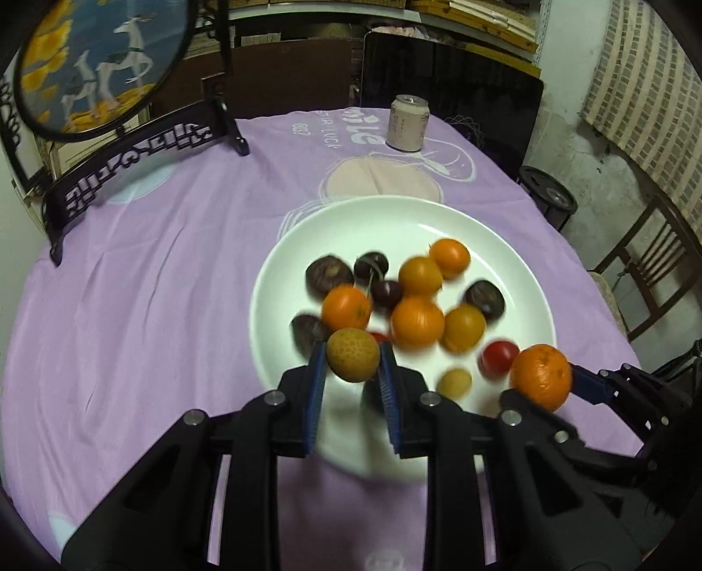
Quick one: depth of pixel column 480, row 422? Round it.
7 centimeters.

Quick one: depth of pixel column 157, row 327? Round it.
19 centimeters.

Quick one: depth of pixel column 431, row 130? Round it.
47 centimeters.

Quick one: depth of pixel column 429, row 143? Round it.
43 centimeters.

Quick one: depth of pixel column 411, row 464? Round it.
14 centimeters.

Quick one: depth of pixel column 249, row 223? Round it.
28 centimeters.

